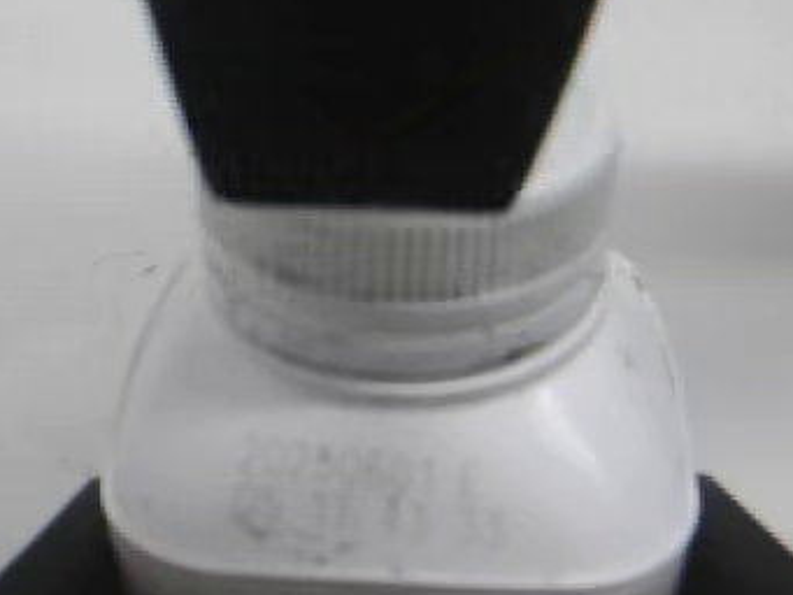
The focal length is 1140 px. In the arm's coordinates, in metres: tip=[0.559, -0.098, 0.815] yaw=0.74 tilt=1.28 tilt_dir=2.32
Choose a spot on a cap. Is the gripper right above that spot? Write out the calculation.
Cap: pixel (405, 277)
Spot straight below the gripper: (398, 564)
Gap right in the picture ≈ 0.002 m
Gap up in the picture ≈ -0.002 m
Picture right, in the arm's axes = (cos(yaw), sin(yaw)) = (cos(0.74), sin(0.74)) = (0.738, 0.674)
Picture up, in the arm's axes = (-sin(yaw), cos(yaw)) = (-0.674, 0.738)
Move = gap right × picture right + gap up × picture up = 0.002 × (0.738, 0.674) + (-0.002) × (-0.674, 0.738) = (0.003, 0.000) m
Target = tip + move = (0.559, -0.098) + (0.003, 0.000) = (0.562, -0.098) m
Length of the move = √(0.003² + 0.000²) = 0.003 m
Lined up (within 0.02 m)? 0.003 < 0.02, so yes
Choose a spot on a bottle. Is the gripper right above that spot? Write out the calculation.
Bottle: pixel (396, 568)
Spot straight below the gripper: (398, 564)
Gap right in the picture ≈ 0.000 m
Gap up in the picture ≈ -0.015 m
Picture right, in the arm's axes = (cos(yaw), sin(yaw)) = (cos(0.74), sin(0.74)) = (0.738, 0.674)
Picture up, in the arm's axes = (-sin(yaw), cos(yaw)) = (-0.674, 0.738)
Move = gap right × picture right + gap up × picture up = 0.000 × (0.738, 0.674) + (-0.015) × (-0.674, 0.738) = (0.010, -0.011) m
Target = tip + move = (0.559, -0.098) + (0.010, -0.011) = (0.569, -0.109) m
Length of the move = √(0.010² + (-0.011)²) = 0.015 m
Lined up (within 0.02 m)? 0.015 < 0.02, so yes
